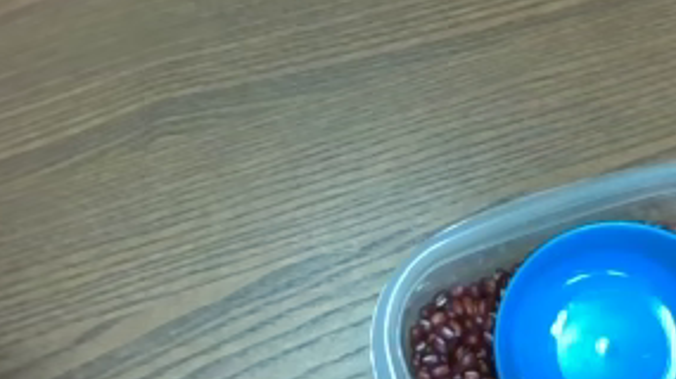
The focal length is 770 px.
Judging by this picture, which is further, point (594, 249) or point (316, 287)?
point (316, 287)

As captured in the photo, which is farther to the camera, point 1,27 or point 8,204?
point 1,27

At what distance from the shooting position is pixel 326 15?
1.323ft

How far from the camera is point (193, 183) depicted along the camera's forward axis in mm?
377

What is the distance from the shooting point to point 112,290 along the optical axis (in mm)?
363

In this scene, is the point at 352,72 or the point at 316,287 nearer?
the point at 316,287

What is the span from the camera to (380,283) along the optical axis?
353 millimetres

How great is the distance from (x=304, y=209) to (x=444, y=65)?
103 millimetres

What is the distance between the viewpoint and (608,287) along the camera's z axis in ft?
0.955

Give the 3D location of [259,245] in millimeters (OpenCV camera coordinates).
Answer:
(-36, 26, 364)

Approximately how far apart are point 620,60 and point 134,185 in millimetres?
250

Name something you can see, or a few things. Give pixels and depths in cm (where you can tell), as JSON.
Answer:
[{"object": "scoop", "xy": [622, 347], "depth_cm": 28.6}, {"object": "clear tub", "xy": [394, 361]}]

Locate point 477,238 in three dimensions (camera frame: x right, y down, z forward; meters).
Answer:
(0.052, 0.018, 0.283)

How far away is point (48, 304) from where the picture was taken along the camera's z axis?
0.363 metres

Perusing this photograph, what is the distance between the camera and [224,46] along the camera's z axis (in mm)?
401

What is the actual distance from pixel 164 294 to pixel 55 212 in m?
0.071

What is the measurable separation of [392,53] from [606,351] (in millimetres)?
184

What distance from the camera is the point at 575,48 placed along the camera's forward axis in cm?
38.6
